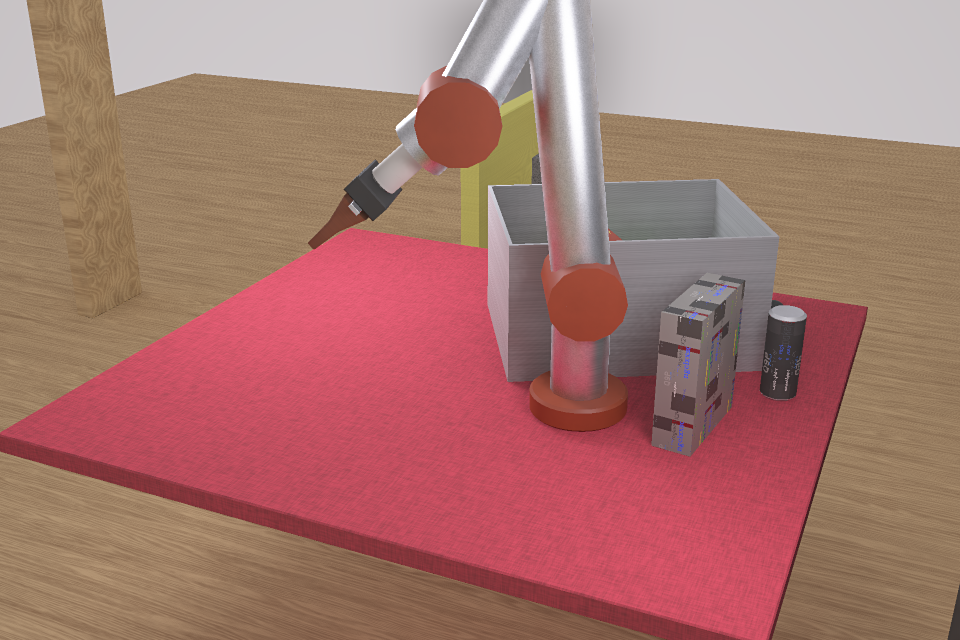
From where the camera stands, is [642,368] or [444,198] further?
[444,198]

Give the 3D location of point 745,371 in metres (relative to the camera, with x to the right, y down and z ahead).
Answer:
(0.412, 0.080, 1.671)

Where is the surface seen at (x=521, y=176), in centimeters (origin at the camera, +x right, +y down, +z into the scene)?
(14.2, -49.0, 367.8)

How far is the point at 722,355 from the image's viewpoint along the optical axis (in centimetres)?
146.5

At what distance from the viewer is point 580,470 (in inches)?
55.38

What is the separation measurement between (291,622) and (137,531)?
1.686 feet

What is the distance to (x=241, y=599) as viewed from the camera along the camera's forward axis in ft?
7.392

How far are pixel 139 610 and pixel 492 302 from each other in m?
1.037

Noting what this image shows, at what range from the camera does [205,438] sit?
148.3cm

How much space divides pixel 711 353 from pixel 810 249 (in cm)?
296.6

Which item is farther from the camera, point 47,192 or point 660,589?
point 47,192

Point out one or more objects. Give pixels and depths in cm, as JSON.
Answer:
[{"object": "box", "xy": [697, 362], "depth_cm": 138.1}]

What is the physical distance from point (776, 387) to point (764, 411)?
4.4 centimetres

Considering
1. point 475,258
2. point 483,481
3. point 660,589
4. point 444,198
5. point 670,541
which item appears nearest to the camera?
point 660,589

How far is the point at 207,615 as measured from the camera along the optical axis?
2206mm

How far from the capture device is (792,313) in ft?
5.055

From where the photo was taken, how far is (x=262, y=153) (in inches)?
216.87

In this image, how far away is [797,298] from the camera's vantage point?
1939 millimetres
